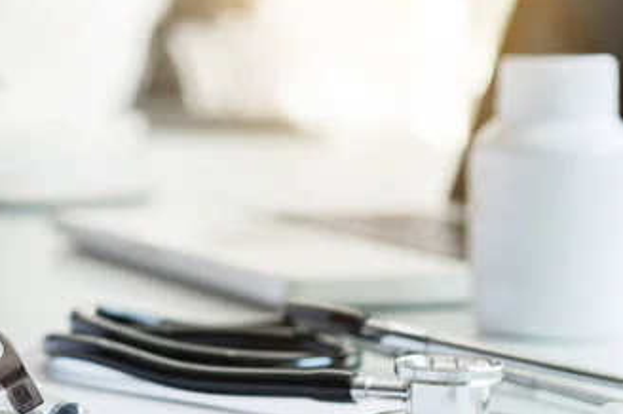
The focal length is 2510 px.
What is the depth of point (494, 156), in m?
0.876
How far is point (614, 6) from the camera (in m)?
1.058
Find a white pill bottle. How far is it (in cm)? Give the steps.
Pixel: (555, 204)
Endpoints: (555, 56), (559, 337)
Size in pixels = sqrt((559 - 555)^2 + (337 - 56)^2) = 281 px
True size: about 9.7 cm
Distance = focal length * true size / size in pixels = 2510 * 9.7 / 281 = 86.6 cm
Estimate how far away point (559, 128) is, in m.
0.858
